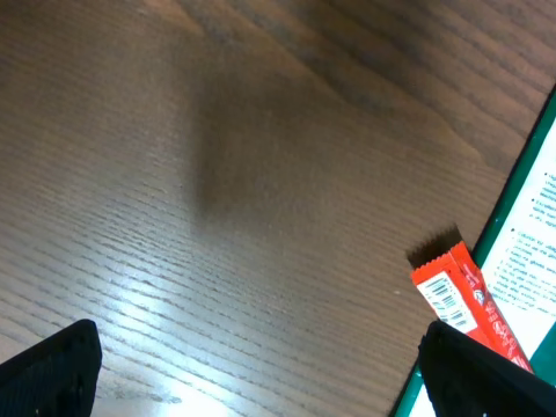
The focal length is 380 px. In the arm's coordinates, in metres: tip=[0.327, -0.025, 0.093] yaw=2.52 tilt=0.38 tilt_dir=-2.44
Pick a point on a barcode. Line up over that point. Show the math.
Barcode: at (438, 290)
Spot straight below the gripper: (236, 256)
Offset right in the image ≈ 0.102 m
Offset up in the image ≈ -0.014 m
Image right, in the arm's axes = (cos(yaw), sin(yaw)) = (cos(2.52), sin(2.52)) = (-0.813, 0.582)
Image up, in the arm's axes = (-sin(yaw), cos(yaw)) = (-0.582, -0.813)
Move = offset right * image right + offset up * image up = 0.102 * (-0.813, 0.582) + (-0.014) * (-0.582, -0.813) = (-0.075, 0.071) m
New position = tip + move = (0.327, -0.025) + (-0.075, 0.071) = (0.252, 0.046) m
Distance to move = sqrt((-0.075)^2 + 0.071^2) = 0.103 m
Already lined up (within 0.02 m)? 0.103 >= 0.02, so no
